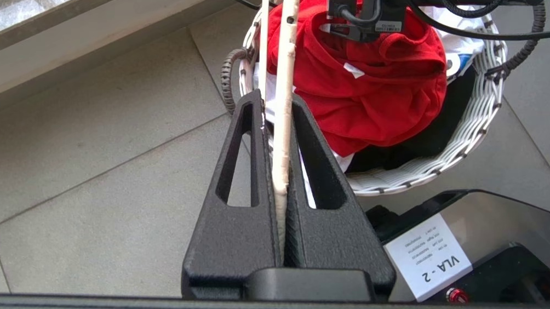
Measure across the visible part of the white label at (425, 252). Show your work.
Real size: about 9.7 cm
Endpoints: (411, 229), (446, 286)
Size in pixels = sqrt((446 - 411)^2 + (286 - 229)^2) = 67 px
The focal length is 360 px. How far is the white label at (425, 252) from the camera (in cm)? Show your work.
Depth = focal length * real size / size in pixels = 360 * 9.7 / 67 = 52.1 cm
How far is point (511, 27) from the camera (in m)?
0.96
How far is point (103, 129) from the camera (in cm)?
85.0
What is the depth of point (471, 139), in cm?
49.0
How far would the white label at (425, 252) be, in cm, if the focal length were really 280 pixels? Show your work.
Depth = focal length * real size / size in pixels = 280 * 9.7 / 67 = 40.5 cm
